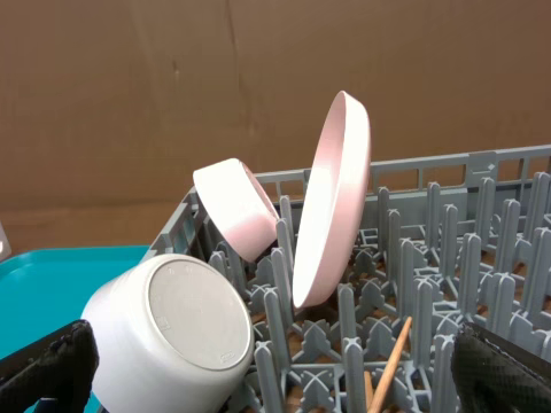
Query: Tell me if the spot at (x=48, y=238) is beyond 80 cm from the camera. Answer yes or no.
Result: No.
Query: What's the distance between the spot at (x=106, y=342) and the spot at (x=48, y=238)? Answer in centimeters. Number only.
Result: 50.3
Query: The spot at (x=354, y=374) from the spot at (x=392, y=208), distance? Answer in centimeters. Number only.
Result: 27.3
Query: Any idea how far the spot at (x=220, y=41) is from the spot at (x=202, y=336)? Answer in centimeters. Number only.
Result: 45.6
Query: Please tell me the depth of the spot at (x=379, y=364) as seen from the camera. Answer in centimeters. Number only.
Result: 28.7
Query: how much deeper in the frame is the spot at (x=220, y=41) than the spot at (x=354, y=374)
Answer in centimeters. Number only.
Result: 33.3
